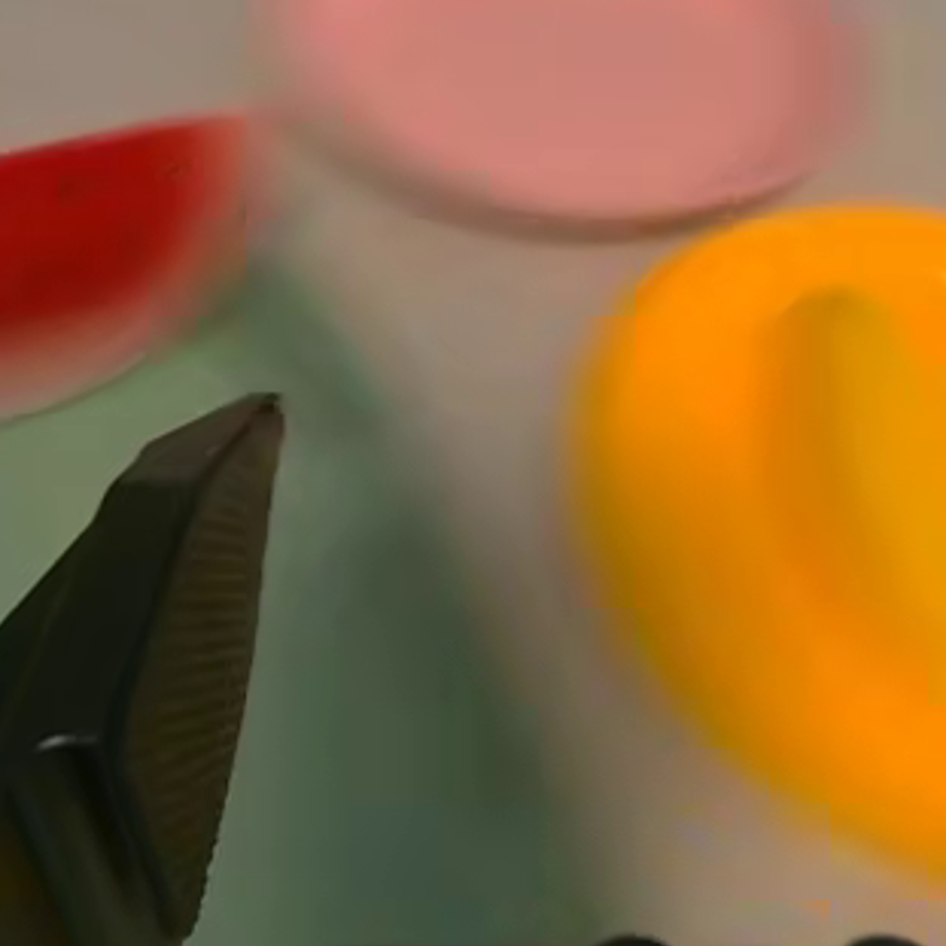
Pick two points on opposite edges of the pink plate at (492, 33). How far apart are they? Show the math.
Real span ≈ 18.9 cm
Edges: (258, 10), (845, 68)
Span in pixels = √((845 - 258)² + (68 - 10)²) = 590 px
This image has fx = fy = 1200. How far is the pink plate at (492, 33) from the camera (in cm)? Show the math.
Depth = focal length × real span / span in pixels = 1200 × 18.9 / 590 = 38.4 cm
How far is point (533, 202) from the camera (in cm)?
34.6
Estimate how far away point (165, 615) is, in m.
0.090
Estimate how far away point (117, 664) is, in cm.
8.4
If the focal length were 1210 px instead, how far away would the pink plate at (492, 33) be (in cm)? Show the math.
Depth = focal length × real span / span in pixels = 1210 × 18.9 / 590 = 38.8 cm
